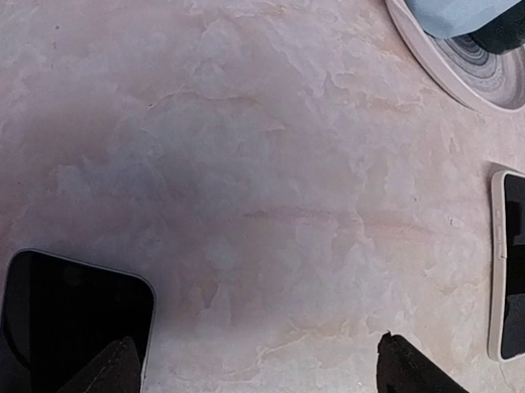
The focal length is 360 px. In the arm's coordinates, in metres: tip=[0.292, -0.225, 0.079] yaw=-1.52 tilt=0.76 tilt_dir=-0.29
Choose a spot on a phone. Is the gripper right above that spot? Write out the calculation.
Phone: at (75, 318)
Going straight down, the gripper lands at: (209, 325)
Offset right in the picture ~ -0.064 m
Offset up in the picture ~ 0.002 m
Picture right, in the arm's axes = (cos(yaw), sin(yaw)) = (cos(-1.52), sin(-1.52)) = (0.051, -0.999)
Picture up, in the arm's axes = (-sin(yaw), cos(yaw)) = (0.999, 0.051)
Move = offset right * picture right + offset up * picture up = -0.064 * (0.051, -0.999) + 0.002 * (0.999, 0.051) = (-0.001, 0.064) m
New position = tip + move = (0.292, -0.225) + (-0.001, 0.064) = (0.291, -0.161) m
Length of the move = sqrt((-0.001)**2 + 0.064**2) = 0.064 m
Lined up (within 0.02 m)? 0.064 >= 0.02, so no
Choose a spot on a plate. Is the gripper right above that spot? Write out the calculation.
Plate: at (488, 82)
Going straight down, the gripper lands at: (209, 325)
Offset right in the picture ~ 0.238 m
Offset up in the picture ~ 0.173 m
Picture right, in the arm's axes = (cos(yaw), sin(yaw)) = (cos(-1.52), sin(-1.52)) = (0.051, -0.999)
Picture up, in the arm's axes = (-sin(yaw), cos(yaw)) = (0.999, 0.051)
Move = offset right * picture right + offset up * picture up = 0.238 * (0.051, -0.999) + 0.173 * (0.999, 0.051) = (0.185, -0.229) m
New position = tip + move = (0.292, -0.225) + (0.185, -0.229) = (0.477, -0.454) m
Length of the move = sqrt(0.185**2 + (-0.229)**2) = 0.294 m
Lined up (within 0.02 m)? 0.294 >= 0.02, so no
